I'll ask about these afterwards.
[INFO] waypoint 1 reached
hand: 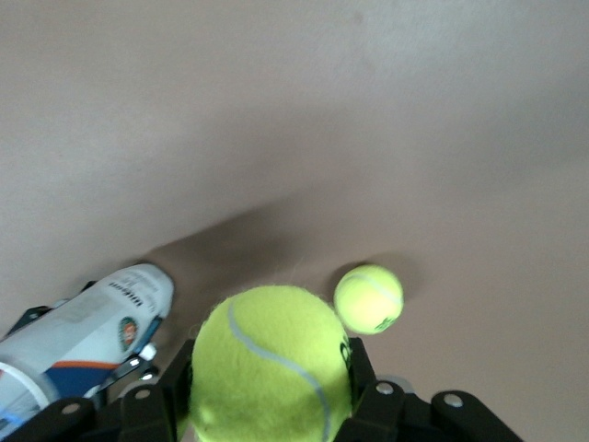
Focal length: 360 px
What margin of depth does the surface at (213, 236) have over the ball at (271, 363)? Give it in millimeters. 268
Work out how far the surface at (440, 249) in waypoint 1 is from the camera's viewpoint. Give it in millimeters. 378
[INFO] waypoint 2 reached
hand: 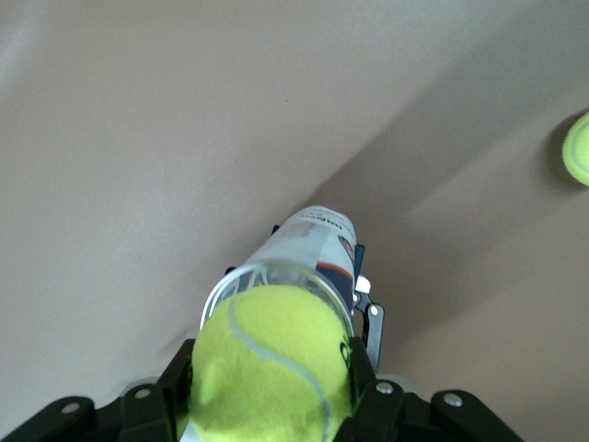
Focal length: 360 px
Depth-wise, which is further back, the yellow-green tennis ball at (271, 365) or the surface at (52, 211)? surface at (52, 211)
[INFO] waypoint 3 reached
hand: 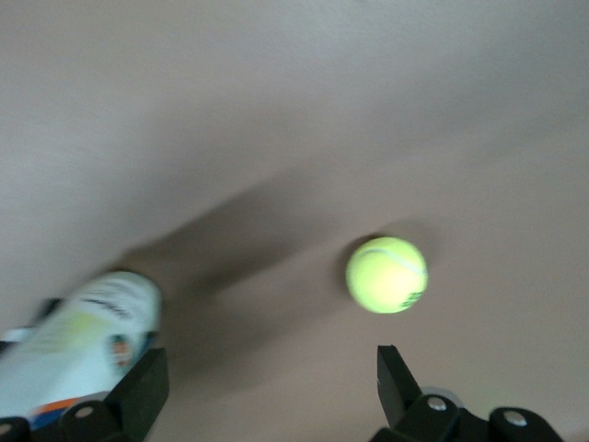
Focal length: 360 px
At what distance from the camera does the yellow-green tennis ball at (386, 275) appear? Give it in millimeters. 299
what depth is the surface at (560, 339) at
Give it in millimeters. 415
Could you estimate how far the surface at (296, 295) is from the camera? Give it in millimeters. 367
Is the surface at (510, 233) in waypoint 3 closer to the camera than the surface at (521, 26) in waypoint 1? no
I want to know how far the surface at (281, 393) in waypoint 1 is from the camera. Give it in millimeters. 117
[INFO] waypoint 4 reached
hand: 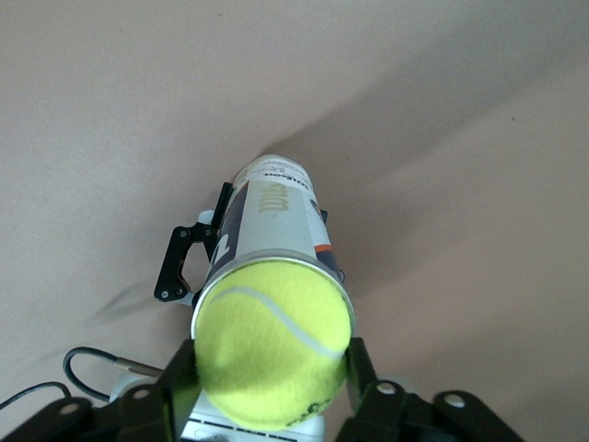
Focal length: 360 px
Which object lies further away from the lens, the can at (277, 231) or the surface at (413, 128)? surface at (413, 128)
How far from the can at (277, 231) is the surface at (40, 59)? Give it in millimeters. 283
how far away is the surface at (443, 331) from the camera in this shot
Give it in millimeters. 451
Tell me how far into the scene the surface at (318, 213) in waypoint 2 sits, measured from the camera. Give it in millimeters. 321
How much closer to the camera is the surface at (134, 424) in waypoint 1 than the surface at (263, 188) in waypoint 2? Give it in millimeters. 275
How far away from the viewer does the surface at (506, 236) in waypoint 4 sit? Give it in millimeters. 388
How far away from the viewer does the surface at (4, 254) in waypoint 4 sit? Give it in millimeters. 385
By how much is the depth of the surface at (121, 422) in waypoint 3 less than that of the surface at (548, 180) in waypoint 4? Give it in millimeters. 248
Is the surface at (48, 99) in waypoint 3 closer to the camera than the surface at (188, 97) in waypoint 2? yes
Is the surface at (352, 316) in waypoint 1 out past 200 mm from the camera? yes
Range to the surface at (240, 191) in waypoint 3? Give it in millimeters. 321
